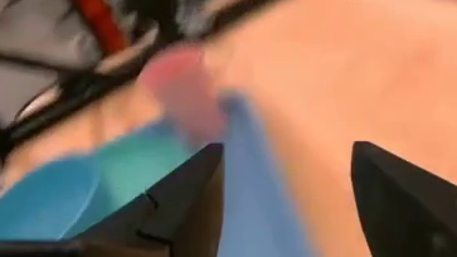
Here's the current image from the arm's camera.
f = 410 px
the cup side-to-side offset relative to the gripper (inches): left: 3.7
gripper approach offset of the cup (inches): 13.6
